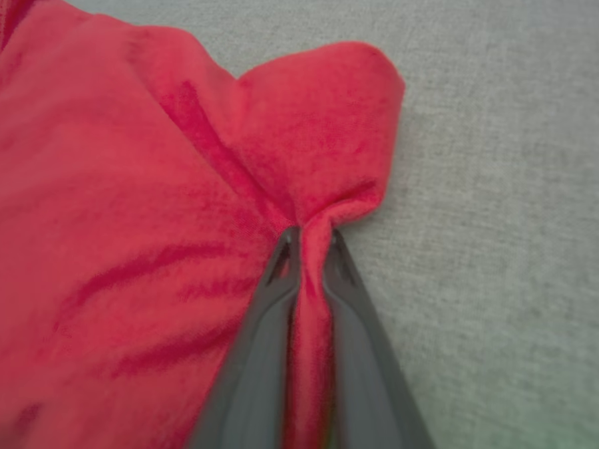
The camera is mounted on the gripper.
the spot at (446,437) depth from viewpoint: 7 centimeters
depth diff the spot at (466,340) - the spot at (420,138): -3 centimeters
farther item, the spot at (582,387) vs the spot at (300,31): The spot at (300,31)
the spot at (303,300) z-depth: 8 centimeters
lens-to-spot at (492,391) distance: 7 centimeters
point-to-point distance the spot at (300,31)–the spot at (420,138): 9 centimeters
